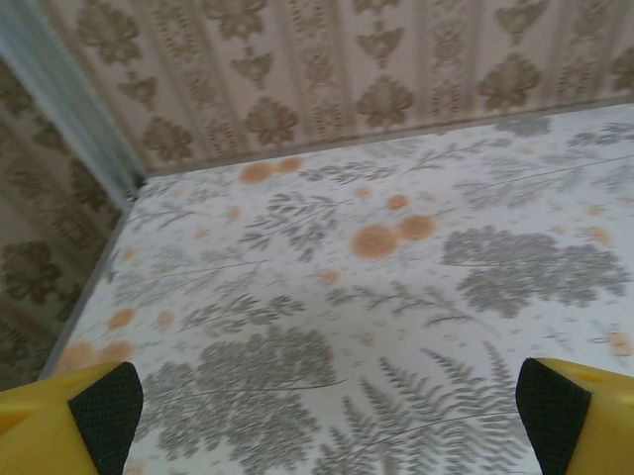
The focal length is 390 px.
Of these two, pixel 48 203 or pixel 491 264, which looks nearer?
pixel 491 264

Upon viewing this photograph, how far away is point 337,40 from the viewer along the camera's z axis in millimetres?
411

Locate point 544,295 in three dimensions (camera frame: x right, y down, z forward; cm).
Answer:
(16.5, 4.2, 28.2)

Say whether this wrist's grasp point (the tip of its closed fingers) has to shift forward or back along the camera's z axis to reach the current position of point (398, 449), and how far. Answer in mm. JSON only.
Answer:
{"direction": "forward", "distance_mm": 139}

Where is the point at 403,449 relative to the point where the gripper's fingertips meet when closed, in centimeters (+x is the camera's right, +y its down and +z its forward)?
(4.9, 9.4, 13.9)

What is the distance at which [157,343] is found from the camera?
31.9cm

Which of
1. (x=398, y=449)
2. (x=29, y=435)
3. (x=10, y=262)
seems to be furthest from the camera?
(x=10, y=262)

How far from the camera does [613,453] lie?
0.214 ft

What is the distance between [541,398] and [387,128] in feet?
1.441

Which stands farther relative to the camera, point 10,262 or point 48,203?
point 48,203

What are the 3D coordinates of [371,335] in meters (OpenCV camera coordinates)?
(0.038, 0.073, 0.287)

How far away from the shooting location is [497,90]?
447 mm

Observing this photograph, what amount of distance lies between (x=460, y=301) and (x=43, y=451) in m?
0.275

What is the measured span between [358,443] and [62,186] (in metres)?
0.424

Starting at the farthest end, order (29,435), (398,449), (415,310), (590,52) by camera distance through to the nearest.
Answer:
(590,52) → (415,310) → (398,449) → (29,435)

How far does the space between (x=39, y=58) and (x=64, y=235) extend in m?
0.190

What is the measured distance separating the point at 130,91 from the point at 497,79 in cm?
43.1

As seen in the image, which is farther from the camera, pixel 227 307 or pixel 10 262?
pixel 10 262

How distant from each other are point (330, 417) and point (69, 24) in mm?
464

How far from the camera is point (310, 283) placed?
13.03 inches

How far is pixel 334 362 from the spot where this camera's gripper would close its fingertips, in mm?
194

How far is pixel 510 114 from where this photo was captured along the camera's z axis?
46.6 cm

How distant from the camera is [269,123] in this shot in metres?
0.486

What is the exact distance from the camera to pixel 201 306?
33.7cm

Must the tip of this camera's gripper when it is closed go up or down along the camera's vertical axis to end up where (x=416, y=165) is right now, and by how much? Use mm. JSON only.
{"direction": "up", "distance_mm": 111}

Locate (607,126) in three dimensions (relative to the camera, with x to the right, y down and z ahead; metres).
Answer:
(0.296, -0.116, 0.394)

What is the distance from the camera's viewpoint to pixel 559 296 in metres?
0.279
